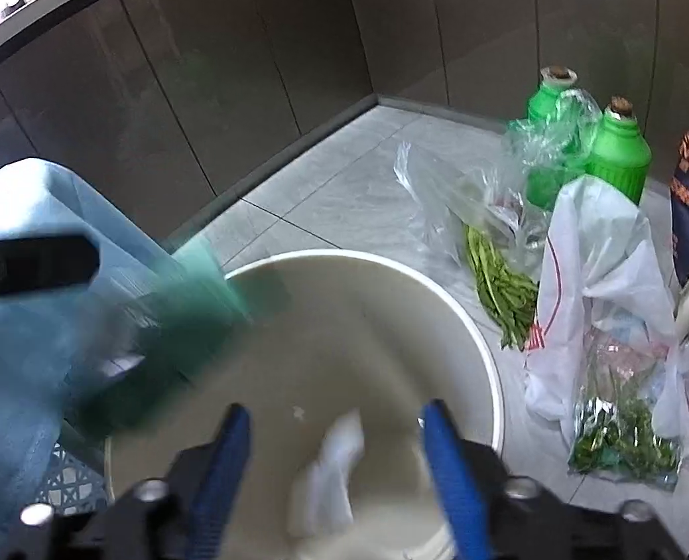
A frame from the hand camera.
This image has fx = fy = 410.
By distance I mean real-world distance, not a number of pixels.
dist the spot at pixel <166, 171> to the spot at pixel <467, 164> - 80.1 centimetres
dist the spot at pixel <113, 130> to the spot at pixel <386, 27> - 85.8 centimetres
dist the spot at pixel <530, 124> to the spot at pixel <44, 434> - 75.1 centimetres
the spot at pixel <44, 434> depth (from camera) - 12.8 centimetres
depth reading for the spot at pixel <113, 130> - 81.1 centimetres
